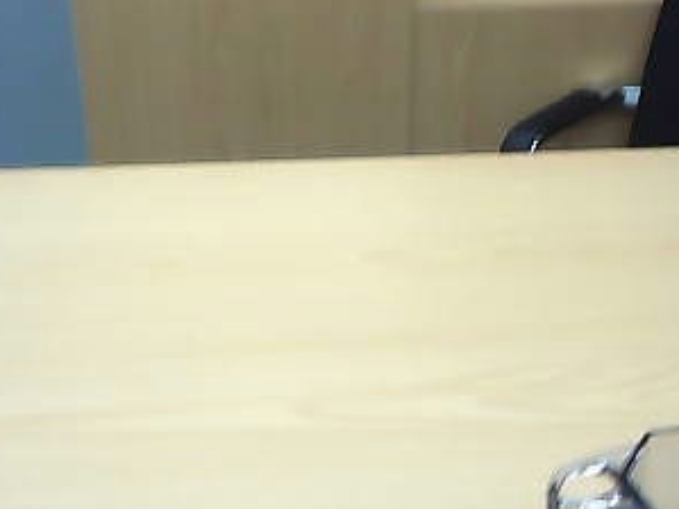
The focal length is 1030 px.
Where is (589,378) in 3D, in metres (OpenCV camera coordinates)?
(0.156, 0.077, 0.645)

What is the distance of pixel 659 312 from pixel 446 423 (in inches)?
8.14

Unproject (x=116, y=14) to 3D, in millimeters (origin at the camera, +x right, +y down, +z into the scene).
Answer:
(-320, -345, 1477)

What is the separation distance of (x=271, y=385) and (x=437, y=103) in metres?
1.033

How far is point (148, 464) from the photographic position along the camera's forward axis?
1.878 feet

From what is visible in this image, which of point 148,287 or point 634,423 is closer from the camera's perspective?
point 634,423

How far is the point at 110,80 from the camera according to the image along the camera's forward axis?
1.519m

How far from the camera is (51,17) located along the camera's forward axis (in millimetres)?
1887

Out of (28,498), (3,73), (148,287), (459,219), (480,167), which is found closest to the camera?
(28,498)

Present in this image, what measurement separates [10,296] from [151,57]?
2.730 ft

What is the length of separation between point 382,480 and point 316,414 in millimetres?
71

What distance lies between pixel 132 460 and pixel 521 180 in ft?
1.620

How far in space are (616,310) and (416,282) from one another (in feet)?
0.470

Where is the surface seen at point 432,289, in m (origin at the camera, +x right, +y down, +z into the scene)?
(0.068, 0.026, 0.753)

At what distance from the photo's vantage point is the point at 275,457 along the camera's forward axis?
1.889 ft

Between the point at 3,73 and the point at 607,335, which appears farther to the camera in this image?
the point at 3,73

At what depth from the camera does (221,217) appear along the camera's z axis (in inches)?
34.20

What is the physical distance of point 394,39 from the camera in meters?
1.548

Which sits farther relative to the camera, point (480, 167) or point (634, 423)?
point (480, 167)

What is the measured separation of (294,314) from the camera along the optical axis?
0.719m

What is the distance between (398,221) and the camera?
0.862 meters

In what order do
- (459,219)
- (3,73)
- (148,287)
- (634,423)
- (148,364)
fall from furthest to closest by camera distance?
(3,73)
(459,219)
(148,287)
(148,364)
(634,423)

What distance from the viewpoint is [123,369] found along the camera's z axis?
0.659m
